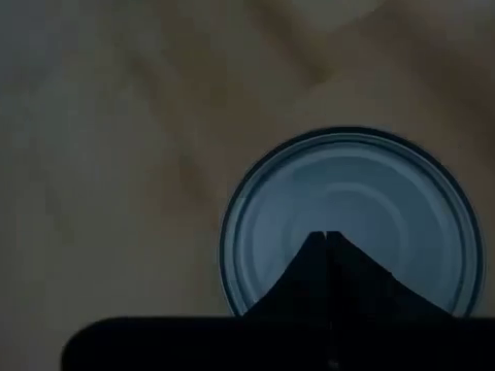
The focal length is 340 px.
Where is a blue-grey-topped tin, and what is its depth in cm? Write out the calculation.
Location: (349, 180)
Edge pixels: (223, 220), (476, 221)
Size in pixels = √((476 - 223)² + (221 - 220)²) = 253 px
Physical size ≈ 10.3 cm
Distance = focal length · physical size / size in pixels = 340 · 10.3 / 253 = 13.8 cm
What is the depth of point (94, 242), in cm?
14.9
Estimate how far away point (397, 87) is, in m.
0.157
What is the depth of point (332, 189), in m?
0.145
